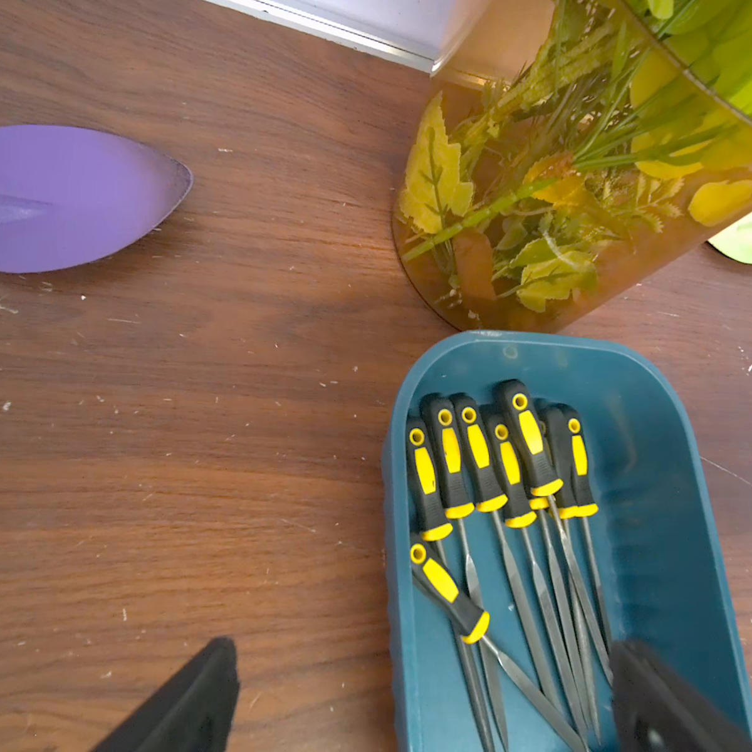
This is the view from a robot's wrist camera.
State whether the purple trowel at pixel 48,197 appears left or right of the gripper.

Left

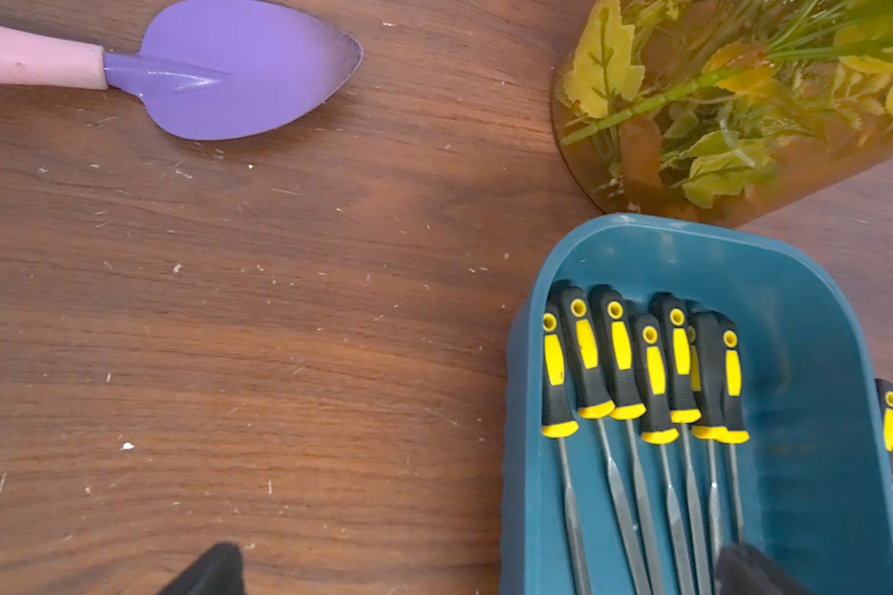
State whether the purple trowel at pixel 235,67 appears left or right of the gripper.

Left

